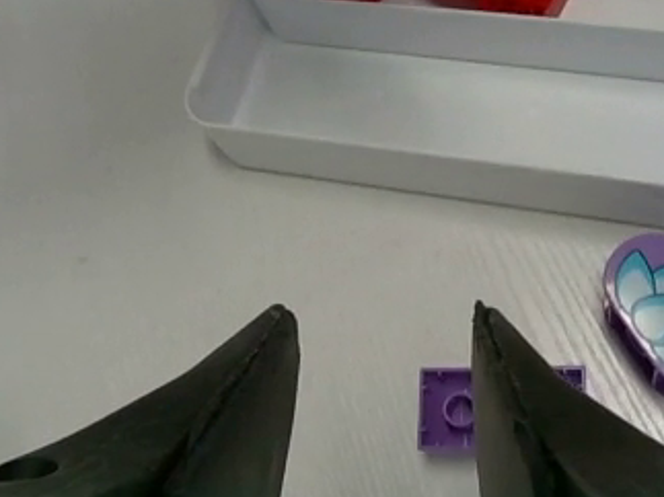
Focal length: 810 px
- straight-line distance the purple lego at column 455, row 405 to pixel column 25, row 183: 0.265 metres
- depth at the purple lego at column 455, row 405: 0.313 metres
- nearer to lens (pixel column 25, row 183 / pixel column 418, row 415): pixel column 418, row 415
